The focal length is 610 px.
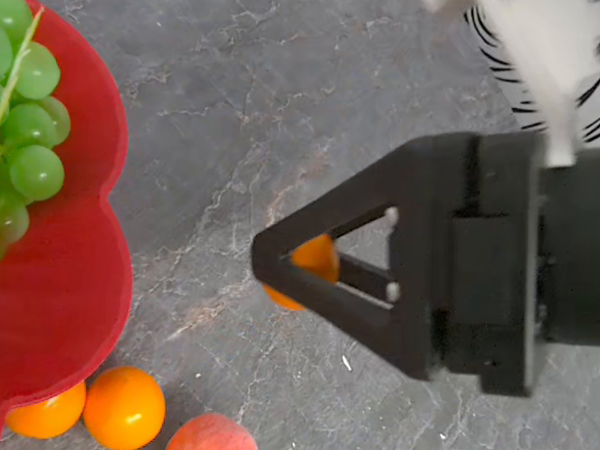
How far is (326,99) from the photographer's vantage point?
43.7 cm

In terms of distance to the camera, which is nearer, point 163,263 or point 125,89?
point 163,263

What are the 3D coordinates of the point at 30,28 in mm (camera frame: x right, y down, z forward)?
(-99, -65, 232)

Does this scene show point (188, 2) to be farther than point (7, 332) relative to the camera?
Yes

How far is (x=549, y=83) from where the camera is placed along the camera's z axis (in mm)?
183

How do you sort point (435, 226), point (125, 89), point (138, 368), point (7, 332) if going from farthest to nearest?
1. point (125, 89)
2. point (138, 368)
3. point (7, 332)
4. point (435, 226)

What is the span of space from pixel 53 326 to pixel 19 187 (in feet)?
0.160

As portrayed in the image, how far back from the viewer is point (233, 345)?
0.308 meters

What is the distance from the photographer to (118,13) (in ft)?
1.165

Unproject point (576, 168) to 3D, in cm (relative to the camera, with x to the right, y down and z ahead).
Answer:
(7.7, -1.3, 17.7)

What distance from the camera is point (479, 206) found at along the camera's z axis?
0.166 m

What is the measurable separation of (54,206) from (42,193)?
0.020m

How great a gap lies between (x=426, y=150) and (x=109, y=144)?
0.473 feet

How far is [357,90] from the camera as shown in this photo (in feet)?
1.524

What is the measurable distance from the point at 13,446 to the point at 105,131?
0.414 feet

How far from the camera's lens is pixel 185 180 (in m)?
0.335

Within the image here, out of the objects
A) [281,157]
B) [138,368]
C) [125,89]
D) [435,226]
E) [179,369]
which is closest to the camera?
[435,226]

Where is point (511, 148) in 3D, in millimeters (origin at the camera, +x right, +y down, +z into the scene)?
(53, -16, 158)

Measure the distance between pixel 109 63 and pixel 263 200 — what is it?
10.7cm

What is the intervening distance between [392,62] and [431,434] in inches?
10.94

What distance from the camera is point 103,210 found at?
0.241 meters

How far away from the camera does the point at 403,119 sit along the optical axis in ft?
1.590
